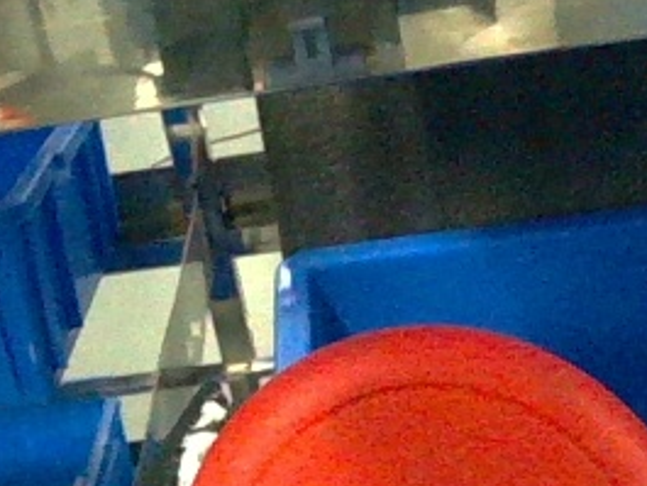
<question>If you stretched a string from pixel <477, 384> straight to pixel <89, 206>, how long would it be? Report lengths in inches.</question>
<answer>33 in</answer>
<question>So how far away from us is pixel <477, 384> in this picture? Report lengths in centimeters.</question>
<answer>7 cm</answer>
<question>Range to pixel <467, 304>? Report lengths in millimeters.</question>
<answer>494 mm</answer>
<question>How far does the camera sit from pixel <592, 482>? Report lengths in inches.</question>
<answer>3 in</answer>
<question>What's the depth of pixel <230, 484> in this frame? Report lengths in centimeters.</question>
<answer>7 cm</answer>
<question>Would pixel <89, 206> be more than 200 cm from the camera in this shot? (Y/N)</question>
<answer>N</answer>
